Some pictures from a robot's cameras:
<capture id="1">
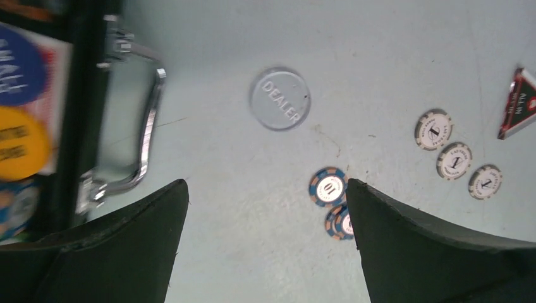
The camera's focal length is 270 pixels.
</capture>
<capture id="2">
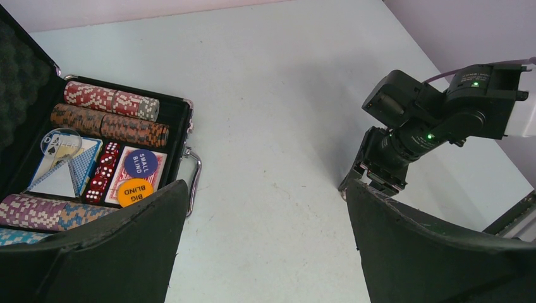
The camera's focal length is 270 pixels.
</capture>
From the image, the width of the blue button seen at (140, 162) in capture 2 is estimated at 47 millimeters.
